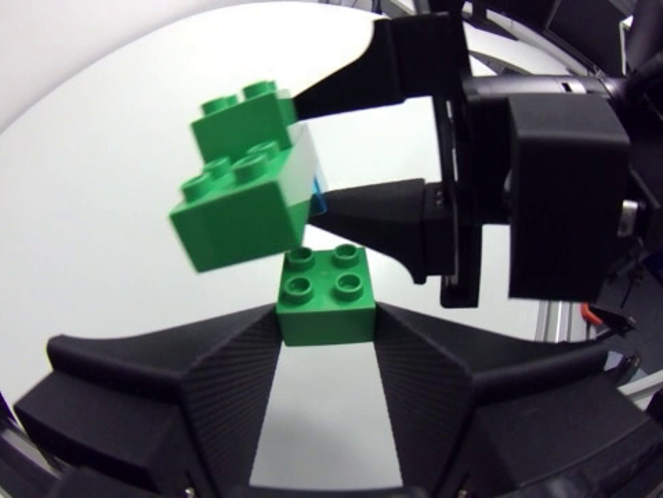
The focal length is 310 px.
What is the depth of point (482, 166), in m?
0.097
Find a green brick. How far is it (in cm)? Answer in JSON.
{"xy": [326, 306], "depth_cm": 9.3}
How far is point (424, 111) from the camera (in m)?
0.484
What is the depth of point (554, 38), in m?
1.022
